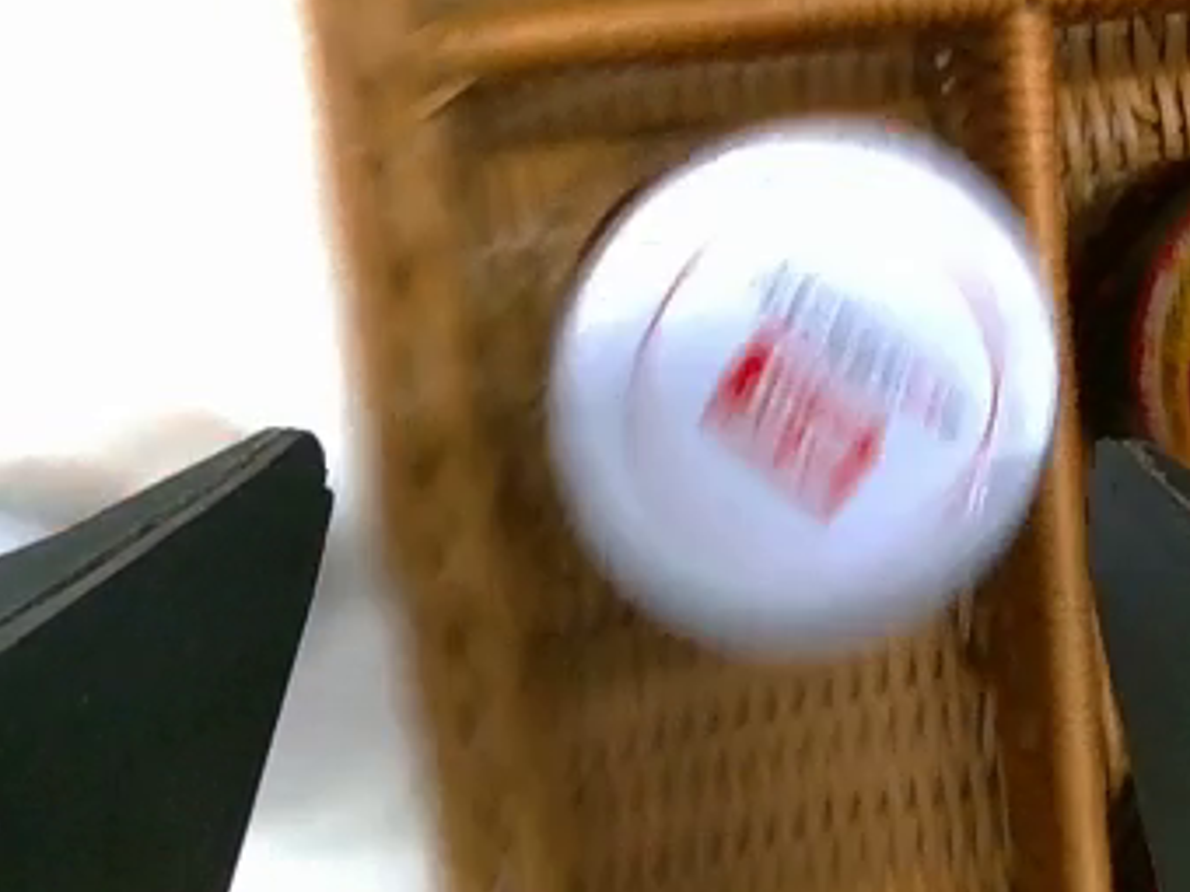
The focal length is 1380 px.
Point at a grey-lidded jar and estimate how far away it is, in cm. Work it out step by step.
Pixel: (810, 355)
Opposite edges: (805, 124), (805, 652)
Span in pixels = 652 − 124 = 528 px
Actual span ≈ 6.4 cm
Distance from the camera = focal length × actual span / span in pixels = 1380 × 6.4 / 528 = 16.7 cm
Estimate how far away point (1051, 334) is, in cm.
16.7
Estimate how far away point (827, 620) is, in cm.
16.9
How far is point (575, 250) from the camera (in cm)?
25.3
